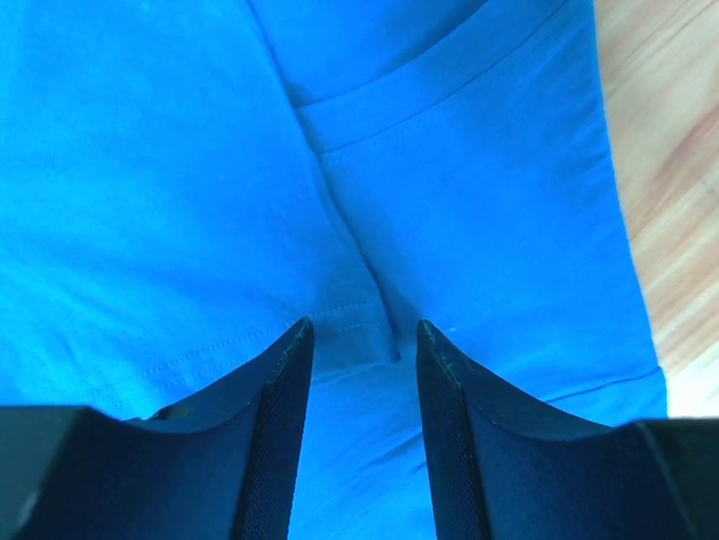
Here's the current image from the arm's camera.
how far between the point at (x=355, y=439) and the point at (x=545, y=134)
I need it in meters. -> approx. 0.122m
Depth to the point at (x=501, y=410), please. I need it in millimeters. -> approx. 76mm
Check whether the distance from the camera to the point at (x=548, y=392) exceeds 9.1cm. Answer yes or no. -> yes
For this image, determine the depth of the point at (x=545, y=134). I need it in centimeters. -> approx. 13.5cm
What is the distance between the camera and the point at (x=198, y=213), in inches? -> approx. 5.6in
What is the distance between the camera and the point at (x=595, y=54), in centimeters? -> approx. 12.9cm
